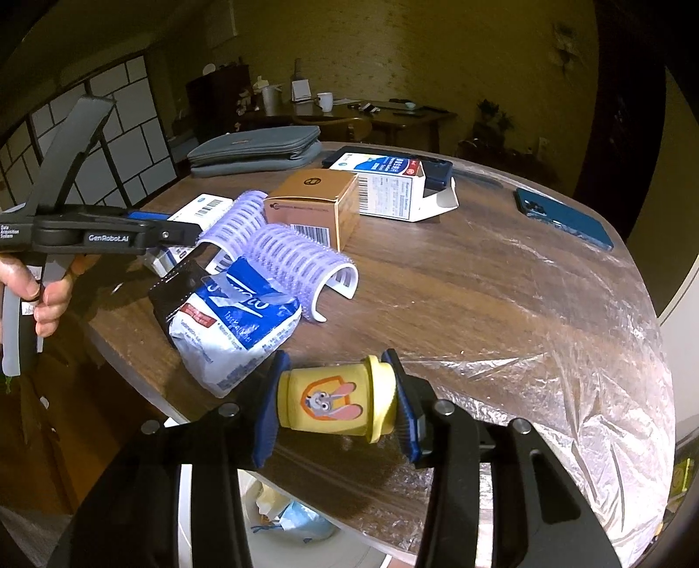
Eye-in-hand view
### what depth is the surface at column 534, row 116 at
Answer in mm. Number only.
999

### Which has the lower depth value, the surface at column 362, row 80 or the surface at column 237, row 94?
surface at column 362, row 80

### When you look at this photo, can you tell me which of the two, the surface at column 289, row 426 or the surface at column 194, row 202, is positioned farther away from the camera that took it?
surface at column 194, row 202

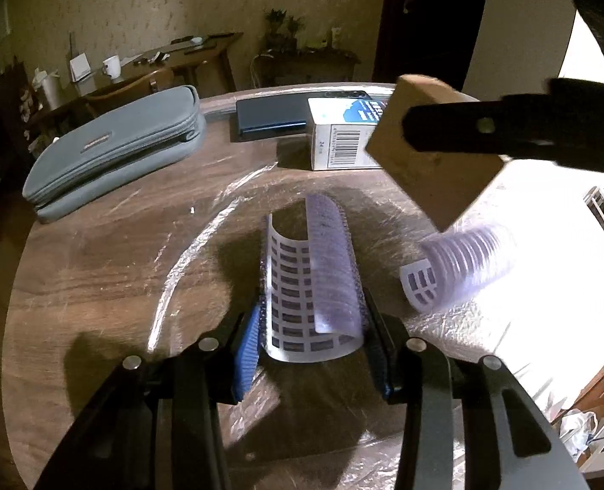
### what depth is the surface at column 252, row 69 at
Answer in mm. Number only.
1273

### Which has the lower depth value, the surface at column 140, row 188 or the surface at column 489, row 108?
surface at column 489, row 108

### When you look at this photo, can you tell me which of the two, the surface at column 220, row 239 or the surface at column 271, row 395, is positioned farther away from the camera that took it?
surface at column 220, row 239

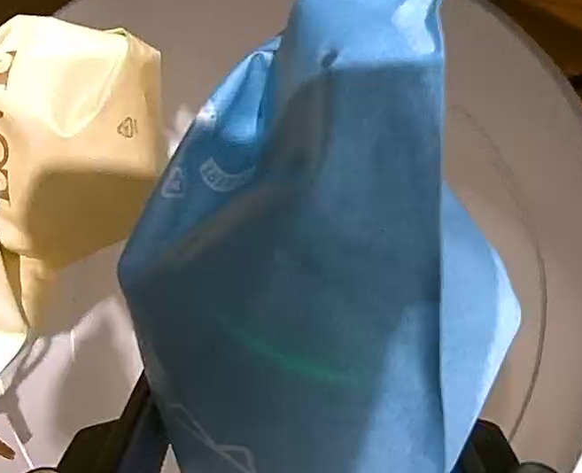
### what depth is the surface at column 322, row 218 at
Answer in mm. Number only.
75

